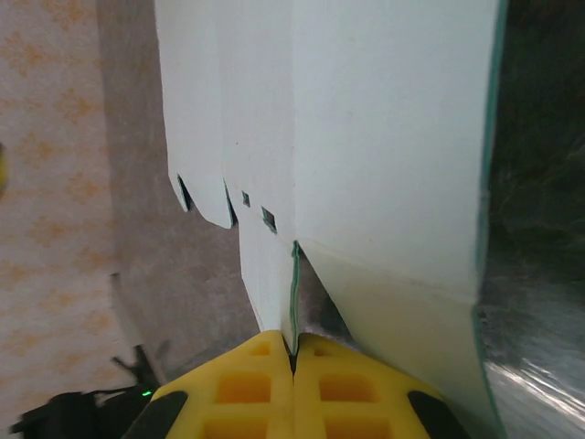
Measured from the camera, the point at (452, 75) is 9.2 centimeters away.
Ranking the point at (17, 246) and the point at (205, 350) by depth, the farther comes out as the point at (17, 246).
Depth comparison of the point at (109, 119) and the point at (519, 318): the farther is the point at (109, 119).
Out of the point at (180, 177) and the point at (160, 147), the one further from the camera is the point at (160, 147).
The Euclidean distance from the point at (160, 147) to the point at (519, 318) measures 32.9 centimeters.
